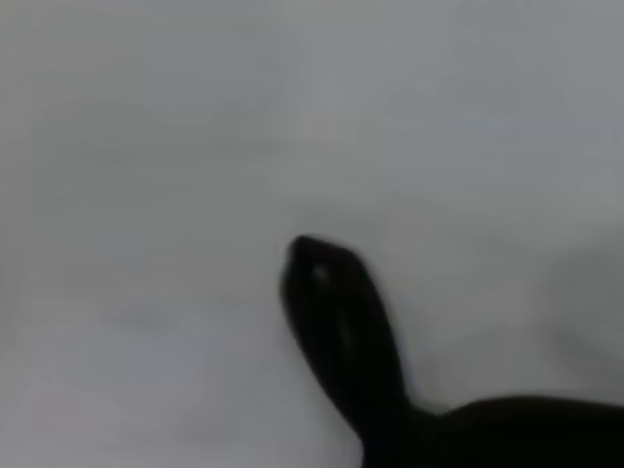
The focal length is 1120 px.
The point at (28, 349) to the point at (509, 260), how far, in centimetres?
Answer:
11.7 cm
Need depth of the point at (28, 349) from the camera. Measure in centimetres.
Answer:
27.5 cm
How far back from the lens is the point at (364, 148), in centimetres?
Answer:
26.7 cm
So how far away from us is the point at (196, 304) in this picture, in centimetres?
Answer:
27.3 cm
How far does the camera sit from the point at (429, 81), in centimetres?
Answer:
26.8 cm
